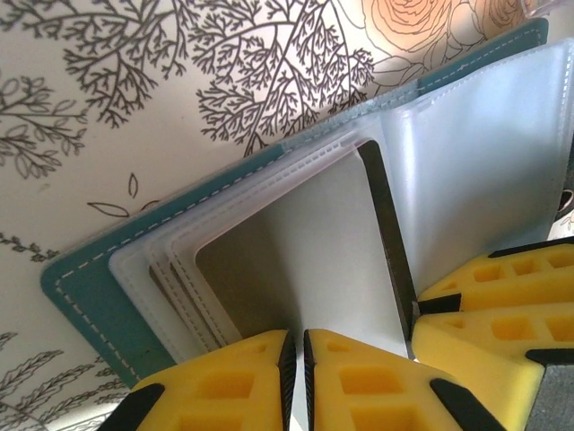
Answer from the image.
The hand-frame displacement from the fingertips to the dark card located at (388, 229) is 2.7 cm to the right, 2.4 cm up and 2.1 cm forward.
